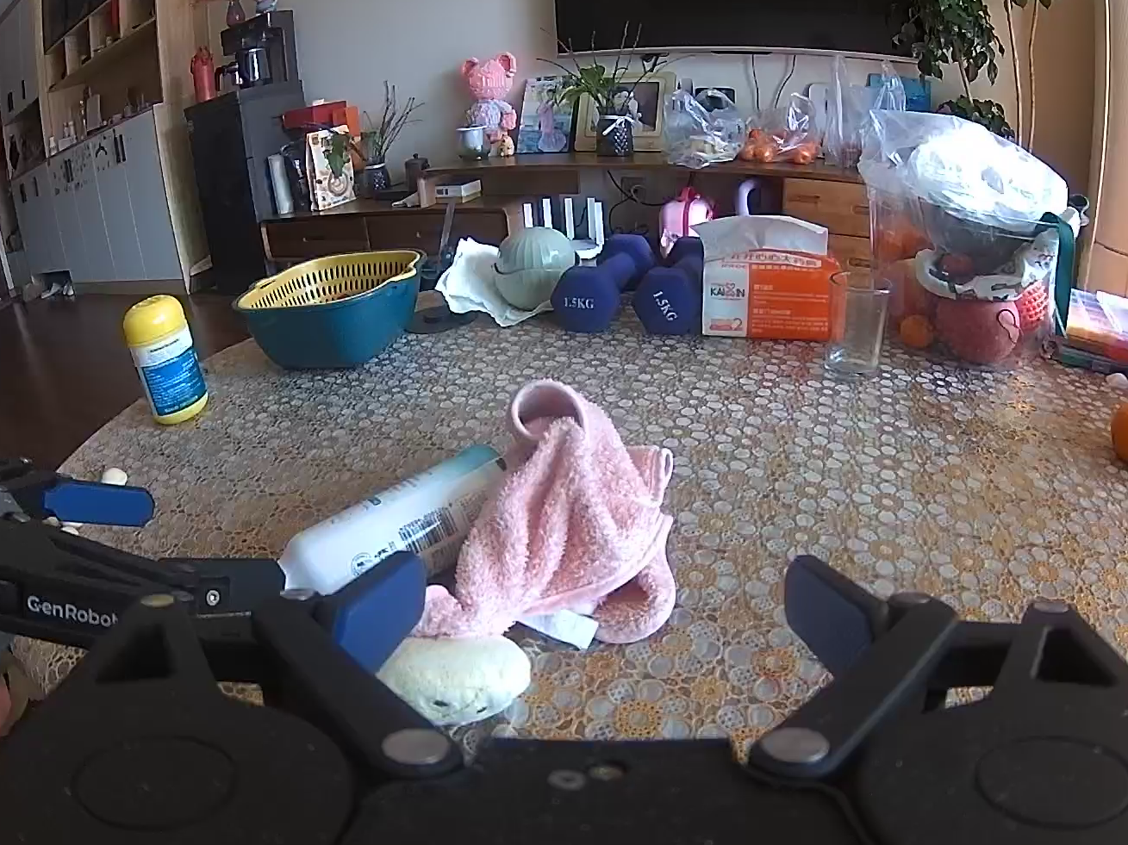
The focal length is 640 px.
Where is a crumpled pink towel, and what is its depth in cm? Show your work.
Pixel: (570, 523)
Edges: (483, 506), (675, 591)
Apparent span = √((675 - 483)² + (591 - 506)²) = 210 px
Real span ≈ 9.6 cm
Depth = focal length · real span / apparent span = 640 · 9.6 / 210 = 29.3 cm
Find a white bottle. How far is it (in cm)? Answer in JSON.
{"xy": [389, 514], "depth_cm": 29.7}
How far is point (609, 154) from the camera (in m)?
1.908
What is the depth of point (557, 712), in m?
0.250
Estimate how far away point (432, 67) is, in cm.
211.2
